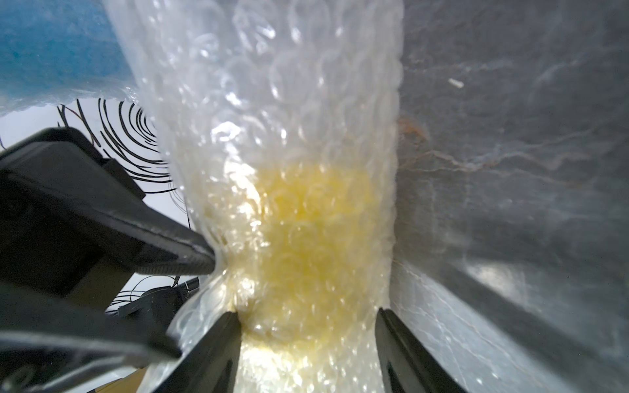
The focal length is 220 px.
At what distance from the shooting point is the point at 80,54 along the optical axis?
172mm

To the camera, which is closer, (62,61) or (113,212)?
(113,212)

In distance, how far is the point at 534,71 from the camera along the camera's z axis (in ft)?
0.218

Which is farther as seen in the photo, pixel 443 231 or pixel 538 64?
pixel 443 231

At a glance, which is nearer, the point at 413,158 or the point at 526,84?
the point at 526,84

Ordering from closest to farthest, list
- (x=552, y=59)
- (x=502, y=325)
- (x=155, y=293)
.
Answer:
1. (x=552, y=59)
2. (x=502, y=325)
3. (x=155, y=293)

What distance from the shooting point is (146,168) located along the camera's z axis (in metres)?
0.514

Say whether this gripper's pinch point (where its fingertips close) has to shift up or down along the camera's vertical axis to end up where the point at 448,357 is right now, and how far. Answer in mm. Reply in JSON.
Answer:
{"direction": "down", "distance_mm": 23}

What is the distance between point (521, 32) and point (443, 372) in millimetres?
97

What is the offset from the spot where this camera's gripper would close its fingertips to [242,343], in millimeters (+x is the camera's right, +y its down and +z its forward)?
(-30, 10, 1)

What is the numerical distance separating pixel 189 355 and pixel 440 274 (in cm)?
10.5

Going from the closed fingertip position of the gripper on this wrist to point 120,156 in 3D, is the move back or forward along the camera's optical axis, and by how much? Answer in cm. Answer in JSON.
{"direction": "forward", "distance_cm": 38.1}

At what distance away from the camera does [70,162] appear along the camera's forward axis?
81 millimetres

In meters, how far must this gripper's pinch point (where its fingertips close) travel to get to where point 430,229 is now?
0.067

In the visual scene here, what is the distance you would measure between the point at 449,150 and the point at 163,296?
0.412 m

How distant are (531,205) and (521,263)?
0.066ft

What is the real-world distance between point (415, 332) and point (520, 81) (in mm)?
114

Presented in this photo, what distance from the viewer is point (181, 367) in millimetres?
64

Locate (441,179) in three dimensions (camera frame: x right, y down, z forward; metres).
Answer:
(0.056, -0.007, 0.093)

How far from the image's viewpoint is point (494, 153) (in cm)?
7.8

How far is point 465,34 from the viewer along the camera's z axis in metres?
0.077

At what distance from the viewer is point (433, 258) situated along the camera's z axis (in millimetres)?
102

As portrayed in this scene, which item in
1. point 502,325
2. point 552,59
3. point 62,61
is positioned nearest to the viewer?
point 552,59

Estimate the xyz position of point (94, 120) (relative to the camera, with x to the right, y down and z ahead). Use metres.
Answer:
(-0.418, -0.138, 0.429)

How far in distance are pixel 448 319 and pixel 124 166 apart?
2.044ft

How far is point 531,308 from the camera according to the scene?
79 mm

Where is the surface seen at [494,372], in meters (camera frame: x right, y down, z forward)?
(0.079, 0.069, 0.092)
